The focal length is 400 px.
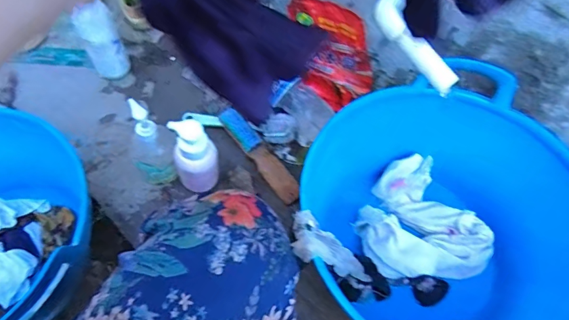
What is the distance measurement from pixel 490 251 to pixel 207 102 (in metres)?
0.56

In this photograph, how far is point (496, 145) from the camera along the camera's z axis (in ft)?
2.04

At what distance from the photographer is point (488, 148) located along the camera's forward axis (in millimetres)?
632

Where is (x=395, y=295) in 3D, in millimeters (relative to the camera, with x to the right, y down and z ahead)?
(172, 211, 613)

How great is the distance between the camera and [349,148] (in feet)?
2.06

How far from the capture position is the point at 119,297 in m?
0.27

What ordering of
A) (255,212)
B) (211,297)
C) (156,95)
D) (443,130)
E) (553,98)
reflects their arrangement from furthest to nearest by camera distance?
(156,95) → (443,130) → (553,98) → (255,212) → (211,297)

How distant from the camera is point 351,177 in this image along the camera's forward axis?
0.67 meters

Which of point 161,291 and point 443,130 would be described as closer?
point 161,291

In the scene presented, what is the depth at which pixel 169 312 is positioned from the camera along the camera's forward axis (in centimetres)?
24.9

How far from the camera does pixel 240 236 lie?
262 mm

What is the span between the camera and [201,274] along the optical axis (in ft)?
0.83

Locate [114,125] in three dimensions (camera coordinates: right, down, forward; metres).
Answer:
(-0.329, -0.067, 0.752)

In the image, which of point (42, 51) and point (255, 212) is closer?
point (255, 212)

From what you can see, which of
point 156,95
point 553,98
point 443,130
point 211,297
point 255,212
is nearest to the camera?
point 211,297

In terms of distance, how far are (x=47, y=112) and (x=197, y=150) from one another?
0.40 m

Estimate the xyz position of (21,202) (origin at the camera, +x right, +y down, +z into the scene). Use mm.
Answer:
(-478, 77, 693)

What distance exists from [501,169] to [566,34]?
203mm

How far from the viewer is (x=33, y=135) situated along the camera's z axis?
0.68 m

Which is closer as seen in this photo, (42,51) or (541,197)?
(541,197)

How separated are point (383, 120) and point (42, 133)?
578 mm

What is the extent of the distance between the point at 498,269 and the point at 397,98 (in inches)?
12.02

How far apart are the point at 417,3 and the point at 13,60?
82.5 centimetres
